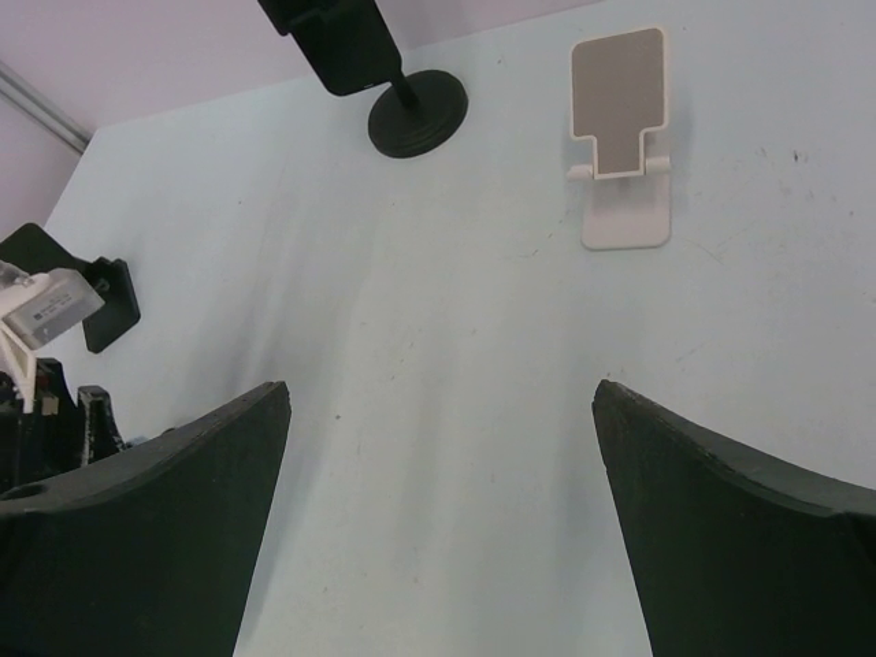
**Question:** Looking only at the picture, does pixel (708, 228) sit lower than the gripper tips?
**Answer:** No.

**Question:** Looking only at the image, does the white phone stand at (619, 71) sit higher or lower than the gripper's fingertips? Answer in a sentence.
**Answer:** The white phone stand at (619, 71) is higher in the image.

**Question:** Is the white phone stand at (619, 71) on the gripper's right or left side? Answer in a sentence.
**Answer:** To grasp the white phone stand at (619, 71), the jaws have to slide right.

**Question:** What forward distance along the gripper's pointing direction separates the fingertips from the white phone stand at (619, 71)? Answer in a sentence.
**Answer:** In the gripper's forward direction, the gap from the tips to the white phone stand at (619, 71) measures 28.2 cm.

